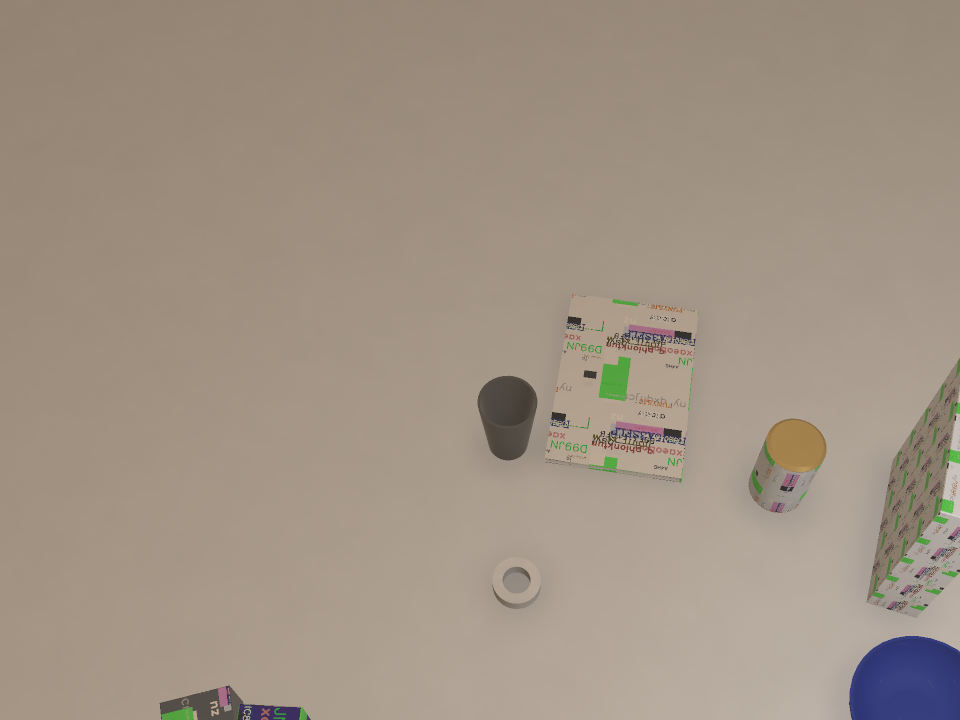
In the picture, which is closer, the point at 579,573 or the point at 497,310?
the point at 579,573

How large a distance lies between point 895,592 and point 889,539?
0.190ft

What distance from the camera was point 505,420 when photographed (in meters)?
1.41

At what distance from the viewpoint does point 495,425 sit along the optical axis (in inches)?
51.25

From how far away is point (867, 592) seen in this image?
129.8 centimetres

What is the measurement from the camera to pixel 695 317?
147.9cm

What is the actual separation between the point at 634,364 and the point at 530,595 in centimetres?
33.4

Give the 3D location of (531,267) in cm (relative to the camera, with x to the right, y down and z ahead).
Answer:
(7.0, -12.5, 154.0)

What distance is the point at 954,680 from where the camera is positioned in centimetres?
122.8

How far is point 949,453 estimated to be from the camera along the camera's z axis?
1.10m

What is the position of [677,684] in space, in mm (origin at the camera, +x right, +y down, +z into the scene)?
(217, 356, 1252)

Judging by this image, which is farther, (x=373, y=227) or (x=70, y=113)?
(x=70, y=113)

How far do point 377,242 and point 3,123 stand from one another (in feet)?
2.02

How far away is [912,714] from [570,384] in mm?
538

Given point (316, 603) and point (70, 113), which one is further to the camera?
point (70, 113)

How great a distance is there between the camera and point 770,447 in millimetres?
1261

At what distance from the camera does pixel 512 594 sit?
1.29 meters
